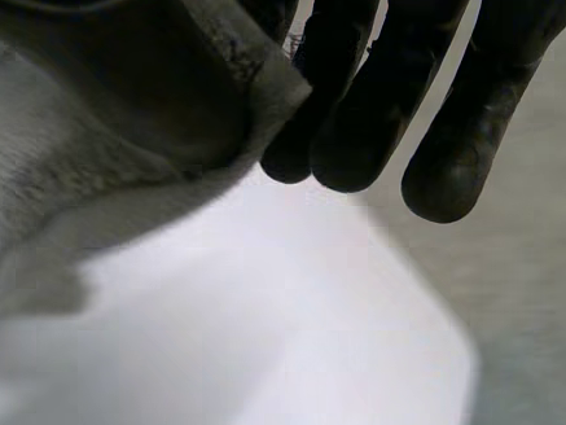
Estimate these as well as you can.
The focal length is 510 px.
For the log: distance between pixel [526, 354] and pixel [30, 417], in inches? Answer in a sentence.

A string stretched from pixel [526, 354] to pixel [30, 417] would measure 24.8 in.

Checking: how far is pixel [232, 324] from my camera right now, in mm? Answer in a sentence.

Along the camera's viewing axis, pixel [232, 324] is 393 mm out.

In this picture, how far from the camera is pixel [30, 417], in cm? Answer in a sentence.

Seen from the camera, pixel [30, 417] lies at a depth of 25.3 cm.

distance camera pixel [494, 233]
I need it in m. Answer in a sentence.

The camera is separated from pixel [494, 233] by 0.664 m.

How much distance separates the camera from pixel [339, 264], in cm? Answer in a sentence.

Measured from the camera, pixel [339, 264] is 57.4 cm away.

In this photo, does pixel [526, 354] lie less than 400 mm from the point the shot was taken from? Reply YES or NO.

NO

